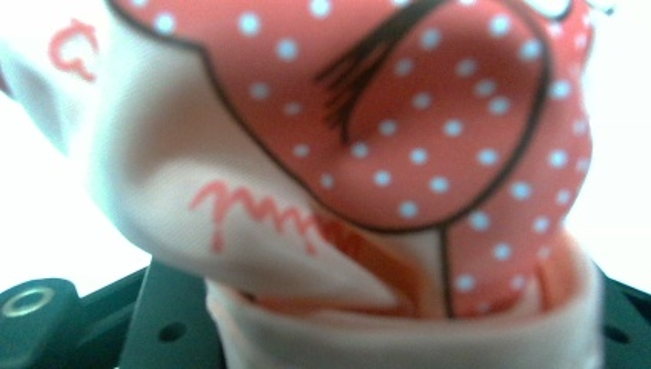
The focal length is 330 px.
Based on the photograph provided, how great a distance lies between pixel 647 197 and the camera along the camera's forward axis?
0.31 meters

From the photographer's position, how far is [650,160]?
1.052ft

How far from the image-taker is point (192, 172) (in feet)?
0.18

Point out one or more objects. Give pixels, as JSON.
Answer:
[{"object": "glove", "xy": [399, 145]}]

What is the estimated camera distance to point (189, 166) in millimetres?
55

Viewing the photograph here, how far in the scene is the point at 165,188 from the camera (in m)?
0.06

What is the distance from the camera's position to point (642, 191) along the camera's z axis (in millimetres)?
312
